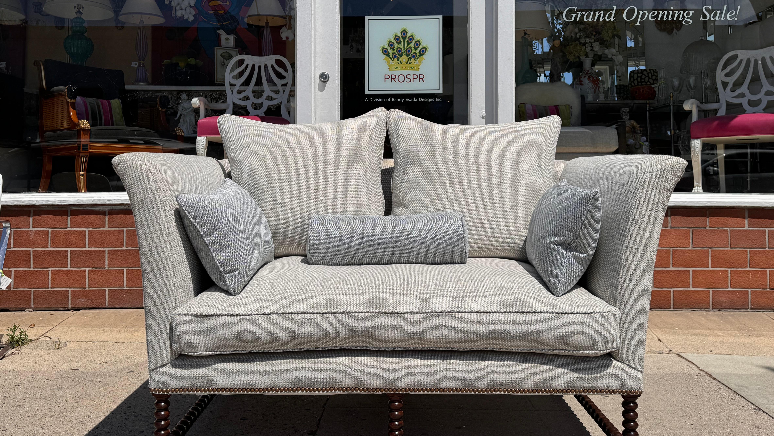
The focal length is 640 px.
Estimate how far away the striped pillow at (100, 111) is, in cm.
422.3
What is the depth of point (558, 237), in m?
1.992
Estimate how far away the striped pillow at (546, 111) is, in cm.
406.6
